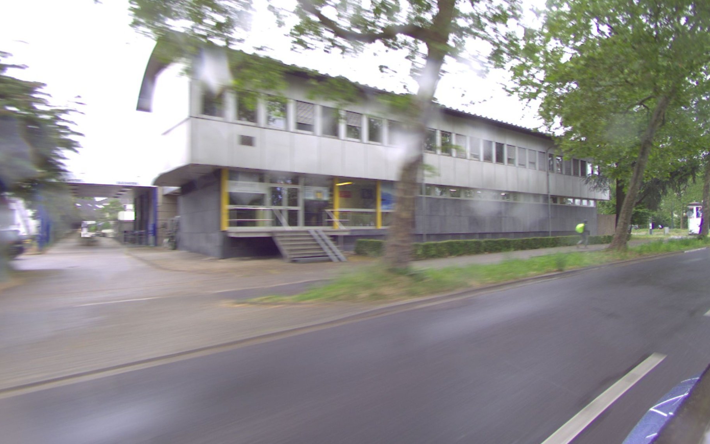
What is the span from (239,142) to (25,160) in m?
7.47

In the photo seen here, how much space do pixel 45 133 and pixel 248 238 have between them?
8190 millimetres

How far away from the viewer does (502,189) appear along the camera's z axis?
29.3 metres

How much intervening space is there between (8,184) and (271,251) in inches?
388

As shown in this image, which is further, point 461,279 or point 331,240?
point 331,240

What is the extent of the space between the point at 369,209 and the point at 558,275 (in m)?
12.8

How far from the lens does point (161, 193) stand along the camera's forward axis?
2952 centimetres

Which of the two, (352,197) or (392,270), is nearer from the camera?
(392,270)

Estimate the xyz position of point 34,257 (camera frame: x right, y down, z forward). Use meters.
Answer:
(-17.11, 1.83, 20.53)

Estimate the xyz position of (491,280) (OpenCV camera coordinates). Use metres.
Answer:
(3.23, 1.33, 9.26)

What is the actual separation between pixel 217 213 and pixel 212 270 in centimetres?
512

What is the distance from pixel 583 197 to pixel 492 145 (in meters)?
15.5

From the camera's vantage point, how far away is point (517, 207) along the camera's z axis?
100.0ft

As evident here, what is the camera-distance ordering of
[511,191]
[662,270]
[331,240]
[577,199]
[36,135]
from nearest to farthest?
[662,270], [36,135], [331,240], [511,191], [577,199]

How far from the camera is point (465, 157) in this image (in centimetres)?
2627

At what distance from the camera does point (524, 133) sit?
30689 mm

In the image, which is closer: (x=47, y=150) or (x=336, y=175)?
(x=47, y=150)

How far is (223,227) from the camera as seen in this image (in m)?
17.3

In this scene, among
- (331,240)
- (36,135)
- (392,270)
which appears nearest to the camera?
(392,270)

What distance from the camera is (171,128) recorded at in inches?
686

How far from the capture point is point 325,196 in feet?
67.7

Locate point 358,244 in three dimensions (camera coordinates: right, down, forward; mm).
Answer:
(155, 1072, 19174)

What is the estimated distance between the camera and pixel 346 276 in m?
8.49
